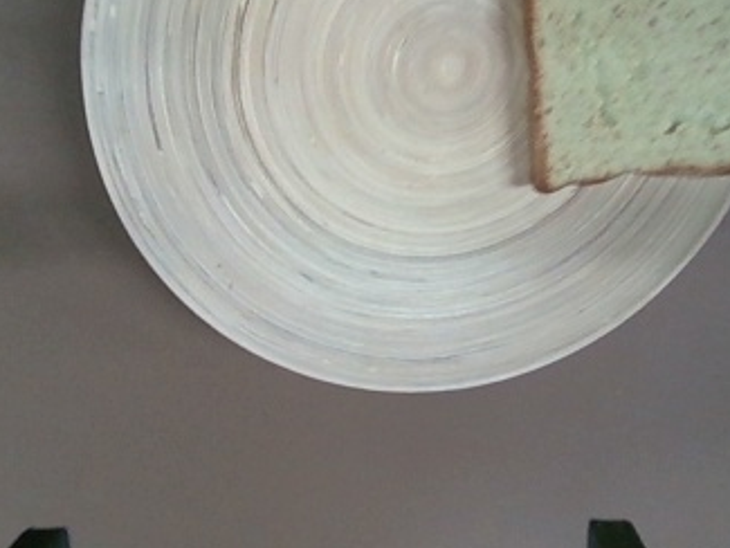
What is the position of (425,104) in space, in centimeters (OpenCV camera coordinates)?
(2.8, -7.8, 39.5)

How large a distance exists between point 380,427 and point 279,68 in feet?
0.68

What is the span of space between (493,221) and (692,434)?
0.682 feet

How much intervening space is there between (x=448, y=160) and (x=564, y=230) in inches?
2.79

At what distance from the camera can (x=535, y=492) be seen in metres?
0.52

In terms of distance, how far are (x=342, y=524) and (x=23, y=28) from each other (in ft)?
1.02

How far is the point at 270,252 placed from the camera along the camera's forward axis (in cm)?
39.4

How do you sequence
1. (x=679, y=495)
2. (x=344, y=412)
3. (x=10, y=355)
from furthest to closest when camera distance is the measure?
(x=679, y=495)
(x=344, y=412)
(x=10, y=355)

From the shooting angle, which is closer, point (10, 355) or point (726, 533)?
point (10, 355)

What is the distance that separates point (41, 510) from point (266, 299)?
6.82 inches

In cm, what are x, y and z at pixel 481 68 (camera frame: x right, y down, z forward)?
(5.4, -9.5, 39.3)

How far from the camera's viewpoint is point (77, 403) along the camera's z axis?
43.5 cm

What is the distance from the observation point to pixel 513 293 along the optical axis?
1.419ft

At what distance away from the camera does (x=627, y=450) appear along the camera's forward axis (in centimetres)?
52.0

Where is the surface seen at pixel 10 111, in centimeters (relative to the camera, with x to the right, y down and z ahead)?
(-15.1, -7.0, 37.0)

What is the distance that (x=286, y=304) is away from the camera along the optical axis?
1.317 feet

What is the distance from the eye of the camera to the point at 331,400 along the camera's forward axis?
0.47 m

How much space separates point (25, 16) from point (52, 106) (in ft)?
0.13

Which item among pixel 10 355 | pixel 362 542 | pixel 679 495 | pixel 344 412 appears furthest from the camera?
pixel 679 495

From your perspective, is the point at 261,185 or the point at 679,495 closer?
the point at 261,185

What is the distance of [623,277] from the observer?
1.414ft

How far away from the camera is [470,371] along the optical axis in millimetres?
431

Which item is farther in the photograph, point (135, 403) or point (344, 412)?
point (344, 412)
